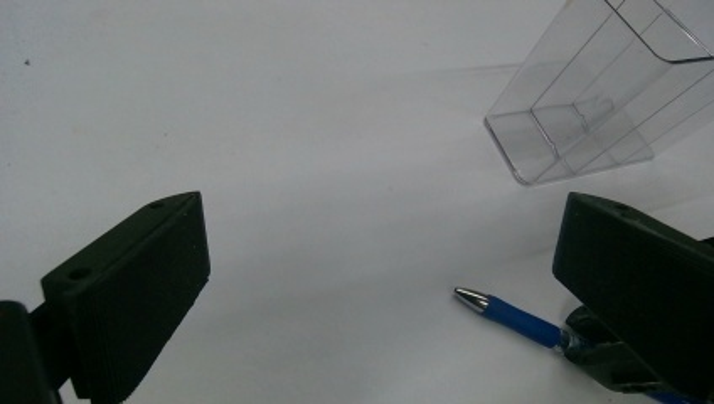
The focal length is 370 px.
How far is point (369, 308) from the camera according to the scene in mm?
180

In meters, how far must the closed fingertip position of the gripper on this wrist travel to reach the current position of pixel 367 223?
0.090

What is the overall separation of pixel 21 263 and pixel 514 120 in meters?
0.272

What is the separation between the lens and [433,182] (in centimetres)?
22.4

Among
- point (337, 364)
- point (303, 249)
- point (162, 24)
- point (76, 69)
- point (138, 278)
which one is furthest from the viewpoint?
point (162, 24)

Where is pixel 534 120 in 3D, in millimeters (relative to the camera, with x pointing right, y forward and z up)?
(107, 220, 50)

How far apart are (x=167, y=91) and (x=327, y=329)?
0.170 metres

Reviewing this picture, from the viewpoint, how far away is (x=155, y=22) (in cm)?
24.6

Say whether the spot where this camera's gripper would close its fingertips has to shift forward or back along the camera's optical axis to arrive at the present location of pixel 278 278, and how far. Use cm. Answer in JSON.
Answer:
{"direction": "forward", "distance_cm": 6.6}

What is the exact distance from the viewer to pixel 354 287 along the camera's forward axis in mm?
185

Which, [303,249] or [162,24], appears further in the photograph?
[162,24]

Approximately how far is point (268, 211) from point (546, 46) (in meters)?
0.173

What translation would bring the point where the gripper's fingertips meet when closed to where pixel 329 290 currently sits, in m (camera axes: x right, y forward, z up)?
(-0.024, 0.068, -0.036)

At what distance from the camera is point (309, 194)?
20.5 centimetres

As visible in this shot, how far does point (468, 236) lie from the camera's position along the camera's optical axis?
0.210m

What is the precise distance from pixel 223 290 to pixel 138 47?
0.172 m

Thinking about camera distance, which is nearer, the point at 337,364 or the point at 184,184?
the point at 337,364

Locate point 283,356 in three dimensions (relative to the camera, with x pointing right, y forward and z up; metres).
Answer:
(-0.033, 0.164, -0.069)

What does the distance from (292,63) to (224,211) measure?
0.391 ft

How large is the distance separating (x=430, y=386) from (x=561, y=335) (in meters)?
0.072

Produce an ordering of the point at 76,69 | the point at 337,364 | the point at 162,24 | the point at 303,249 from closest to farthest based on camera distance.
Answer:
the point at 337,364
the point at 303,249
the point at 76,69
the point at 162,24

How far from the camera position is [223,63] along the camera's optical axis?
0.240 metres

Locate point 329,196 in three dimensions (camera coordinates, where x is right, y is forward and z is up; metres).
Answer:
(-0.016, 0.207, 0.004)

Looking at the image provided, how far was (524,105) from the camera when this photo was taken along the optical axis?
221 mm

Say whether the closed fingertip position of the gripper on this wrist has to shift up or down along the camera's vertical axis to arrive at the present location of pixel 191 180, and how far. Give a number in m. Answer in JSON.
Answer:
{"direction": "up", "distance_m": 0.019}

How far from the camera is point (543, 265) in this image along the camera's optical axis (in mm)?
210

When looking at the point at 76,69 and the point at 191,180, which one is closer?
the point at 191,180
